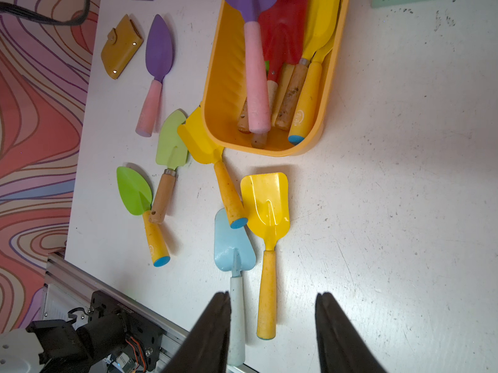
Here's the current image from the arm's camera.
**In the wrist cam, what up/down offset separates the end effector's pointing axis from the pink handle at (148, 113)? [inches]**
Up by 1.2 in.

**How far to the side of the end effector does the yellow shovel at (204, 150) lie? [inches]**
Left by 4.9 in.

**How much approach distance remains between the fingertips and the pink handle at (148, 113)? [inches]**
~12.9 in.

